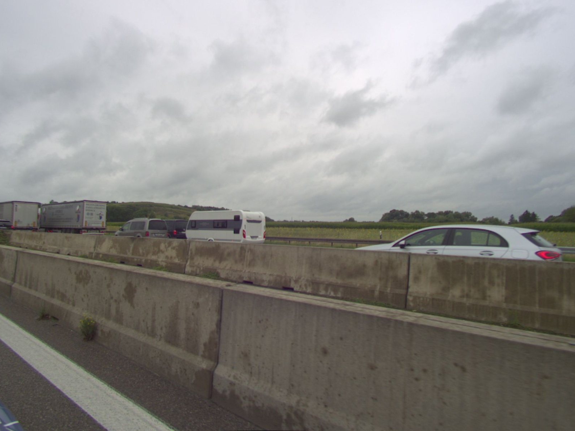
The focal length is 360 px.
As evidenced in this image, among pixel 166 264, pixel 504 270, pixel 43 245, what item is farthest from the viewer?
pixel 43 245

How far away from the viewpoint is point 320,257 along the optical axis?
707cm

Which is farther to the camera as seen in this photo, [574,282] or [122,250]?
[122,250]

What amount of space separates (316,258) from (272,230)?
17231mm

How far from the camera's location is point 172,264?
9.93 meters

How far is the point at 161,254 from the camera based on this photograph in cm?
1044

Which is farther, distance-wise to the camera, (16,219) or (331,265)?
(16,219)

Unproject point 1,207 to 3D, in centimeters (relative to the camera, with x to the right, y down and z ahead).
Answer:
(-3508, -98, 4202)

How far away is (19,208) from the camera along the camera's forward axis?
3824 cm

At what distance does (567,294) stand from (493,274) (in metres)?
0.81

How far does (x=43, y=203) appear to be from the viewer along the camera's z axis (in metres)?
39.9

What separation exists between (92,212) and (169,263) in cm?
3227

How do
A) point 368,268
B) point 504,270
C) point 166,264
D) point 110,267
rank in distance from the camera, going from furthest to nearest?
point 110,267 > point 166,264 > point 368,268 > point 504,270

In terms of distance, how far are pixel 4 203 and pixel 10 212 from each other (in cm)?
234

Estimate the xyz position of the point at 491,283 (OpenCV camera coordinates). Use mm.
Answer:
(2875, 945, 5268)

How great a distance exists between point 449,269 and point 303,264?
8.82 feet

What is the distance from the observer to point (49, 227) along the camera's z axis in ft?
142

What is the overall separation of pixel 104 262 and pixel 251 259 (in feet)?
23.4

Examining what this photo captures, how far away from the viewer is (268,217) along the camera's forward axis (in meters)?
24.1

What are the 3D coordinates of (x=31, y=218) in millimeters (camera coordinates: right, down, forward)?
(-29029, 337, 39013)

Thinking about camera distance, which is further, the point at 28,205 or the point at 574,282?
the point at 28,205

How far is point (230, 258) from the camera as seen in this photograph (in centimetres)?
858

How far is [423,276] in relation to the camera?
5813mm
